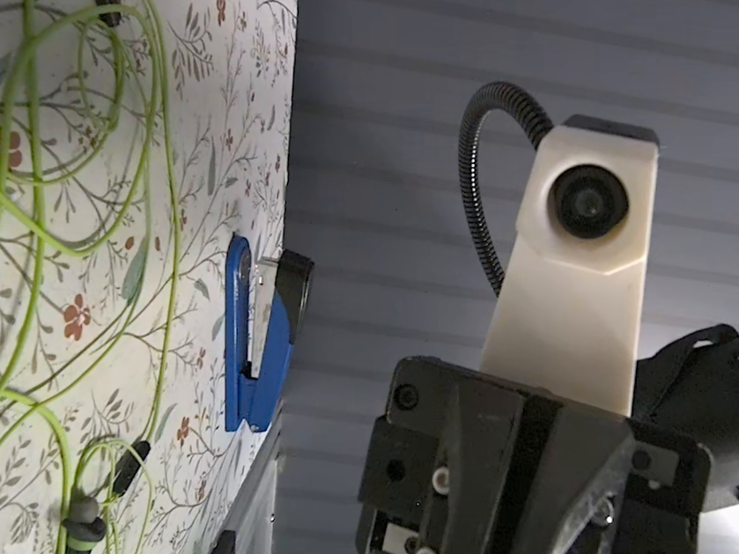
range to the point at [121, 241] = 29.1 cm
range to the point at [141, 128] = 29.7 cm
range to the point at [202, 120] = 37.1 cm
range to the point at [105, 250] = 27.9 cm
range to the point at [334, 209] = 67.3 cm
